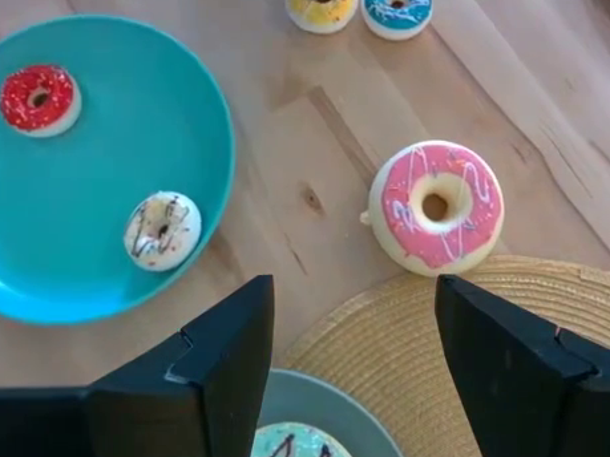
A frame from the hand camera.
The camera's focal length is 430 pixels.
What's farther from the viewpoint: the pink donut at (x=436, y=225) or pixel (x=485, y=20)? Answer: That would be pixel (x=485, y=20).
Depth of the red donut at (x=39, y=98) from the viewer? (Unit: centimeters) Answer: That's 29.0 cm.
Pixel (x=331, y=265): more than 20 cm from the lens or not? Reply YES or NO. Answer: YES
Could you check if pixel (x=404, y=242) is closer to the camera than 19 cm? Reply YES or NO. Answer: NO
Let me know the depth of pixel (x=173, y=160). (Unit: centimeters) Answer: The camera is 29.2 cm from pixel (x=173, y=160).
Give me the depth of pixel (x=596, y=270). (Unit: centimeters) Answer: Depth: 27.0 cm.
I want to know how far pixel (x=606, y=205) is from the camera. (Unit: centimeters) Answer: It's 27.8 cm away.
